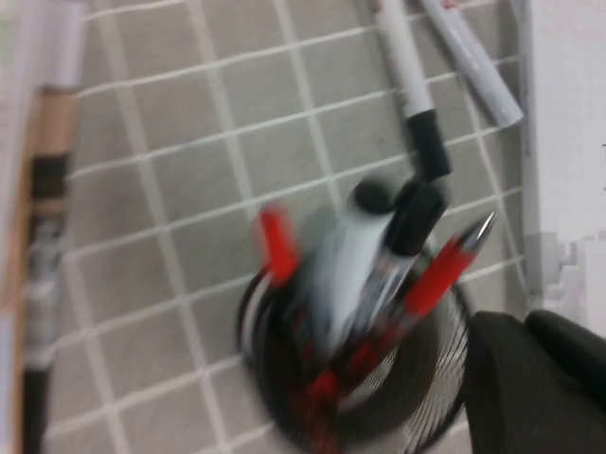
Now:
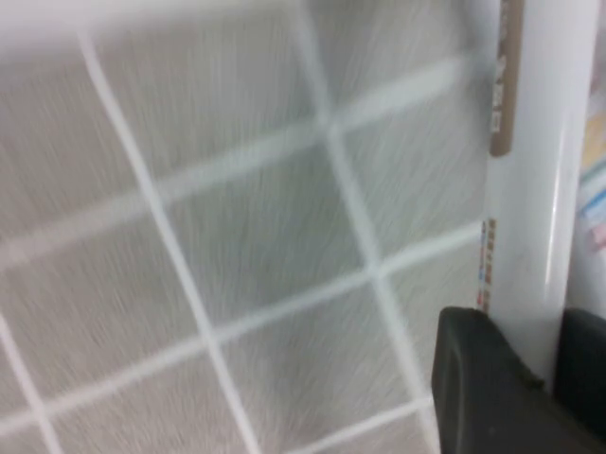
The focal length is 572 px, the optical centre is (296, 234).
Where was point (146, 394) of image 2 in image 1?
[253, 77]
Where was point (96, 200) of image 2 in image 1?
out of view
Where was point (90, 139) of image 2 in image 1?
out of view
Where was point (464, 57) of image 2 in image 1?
out of view
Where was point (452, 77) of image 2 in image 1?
out of view
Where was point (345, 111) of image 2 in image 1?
out of view
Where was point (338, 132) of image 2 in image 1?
out of view
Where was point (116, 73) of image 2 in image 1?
out of view
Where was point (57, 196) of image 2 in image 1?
out of view
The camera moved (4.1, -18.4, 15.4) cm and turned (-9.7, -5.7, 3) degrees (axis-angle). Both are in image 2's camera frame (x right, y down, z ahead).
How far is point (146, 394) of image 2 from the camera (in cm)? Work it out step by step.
In image 1: (253, 77)
Lens distortion: small
With the camera's turn undone = (253, 77) rotated by (9.7, 5.7, -3) degrees = (298, -31)
Parallax in y = -31 − 394 = -425 px
Pixels from centre = -31 − 234 = -265 px
Depth = (focal length × move down − pixels from centre × move ahead) / parallax = (572 × (-18.4) − (-265) × 15.4) / (-425) = (-10524.8 − (-4081)) / (-425) = -6443.8 / (-425) = 15.2 cm
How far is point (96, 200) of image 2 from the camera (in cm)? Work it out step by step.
In image 1: out of view, so can't triangulate
Estimated depth ≈ 14.2 cm
